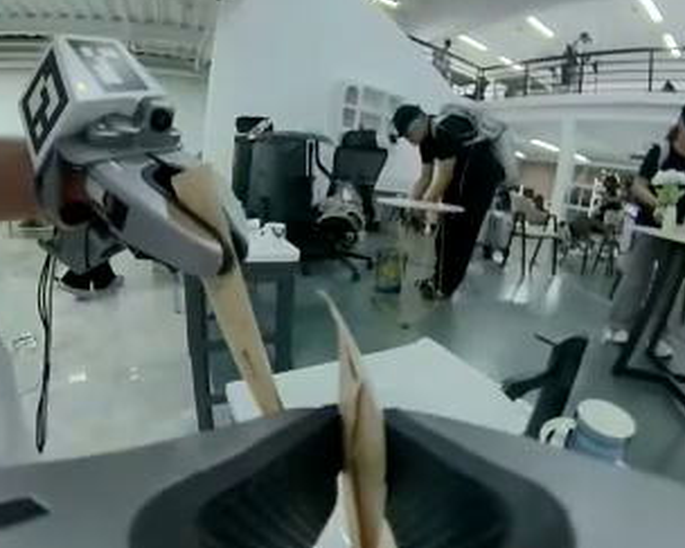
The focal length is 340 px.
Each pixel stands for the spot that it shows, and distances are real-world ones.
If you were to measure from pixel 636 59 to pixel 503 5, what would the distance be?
298.4cm

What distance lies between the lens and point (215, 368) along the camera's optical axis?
1.49m

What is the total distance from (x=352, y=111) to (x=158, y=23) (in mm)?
3015

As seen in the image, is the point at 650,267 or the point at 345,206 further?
the point at 345,206

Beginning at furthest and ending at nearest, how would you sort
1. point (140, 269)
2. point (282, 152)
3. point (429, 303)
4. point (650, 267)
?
1. point (140, 269)
2. point (282, 152)
3. point (429, 303)
4. point (650, 267)

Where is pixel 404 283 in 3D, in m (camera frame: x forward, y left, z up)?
(2.394, -0.440, -0.068)

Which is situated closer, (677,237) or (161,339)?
(677,237)

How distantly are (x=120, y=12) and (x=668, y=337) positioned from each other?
20.673 ft

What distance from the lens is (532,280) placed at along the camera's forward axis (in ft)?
9.85

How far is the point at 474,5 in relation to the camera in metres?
5.82

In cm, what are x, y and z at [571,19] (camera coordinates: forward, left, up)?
(493.1, -466.3, 514.7)

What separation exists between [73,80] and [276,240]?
1257mm

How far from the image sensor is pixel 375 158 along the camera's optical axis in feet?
8.52

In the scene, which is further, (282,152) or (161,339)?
(282,152)

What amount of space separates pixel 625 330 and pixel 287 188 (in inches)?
104.76

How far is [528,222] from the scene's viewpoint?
3.22m

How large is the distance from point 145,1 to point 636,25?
7975mm

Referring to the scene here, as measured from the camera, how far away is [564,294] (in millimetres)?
2645

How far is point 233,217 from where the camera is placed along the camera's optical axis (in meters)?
0.22

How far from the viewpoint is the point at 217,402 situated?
132.0 cm

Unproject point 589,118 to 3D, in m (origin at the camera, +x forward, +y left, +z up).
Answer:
(4.718, -4.334, 2.669)

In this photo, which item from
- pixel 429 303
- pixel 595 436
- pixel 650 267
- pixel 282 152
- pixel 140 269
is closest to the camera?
pixel 595 436

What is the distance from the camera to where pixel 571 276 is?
10.615 ft
